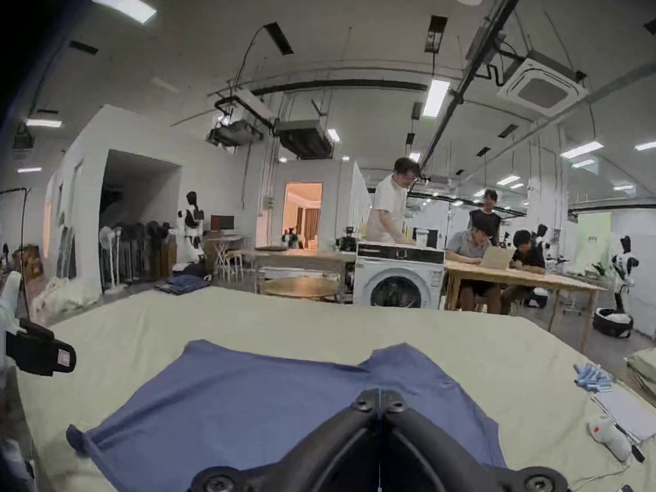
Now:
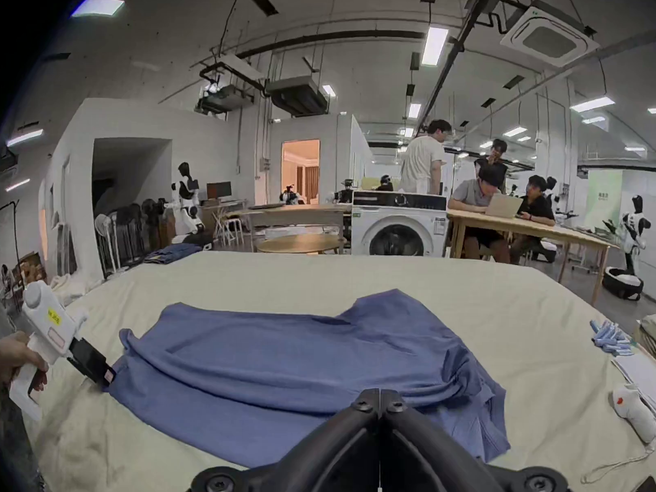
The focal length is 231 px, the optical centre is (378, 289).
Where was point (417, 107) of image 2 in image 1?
[416, 155]
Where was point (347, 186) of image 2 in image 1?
[348, 233]
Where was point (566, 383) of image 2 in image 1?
[549, 418]
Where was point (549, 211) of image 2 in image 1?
[540, 258]
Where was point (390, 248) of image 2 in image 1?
[389, 297]
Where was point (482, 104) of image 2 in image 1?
[477, 153]
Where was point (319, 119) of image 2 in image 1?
[323, 163]
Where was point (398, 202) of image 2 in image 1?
[399, 255]
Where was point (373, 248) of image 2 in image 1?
[373, 297]
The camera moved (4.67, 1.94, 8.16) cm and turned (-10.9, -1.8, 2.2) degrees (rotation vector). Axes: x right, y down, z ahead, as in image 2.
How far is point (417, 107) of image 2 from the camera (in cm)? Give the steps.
Same point in image 1: (416, 155)
Lens distortion: too large to triangulate
Depth by eye ≈ 519.0 cm
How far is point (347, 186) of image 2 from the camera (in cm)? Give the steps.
Same point in image 1: (348, 233)
Lens distortion: too large to triangulate
Depth by eye ≈ 263.8 cm
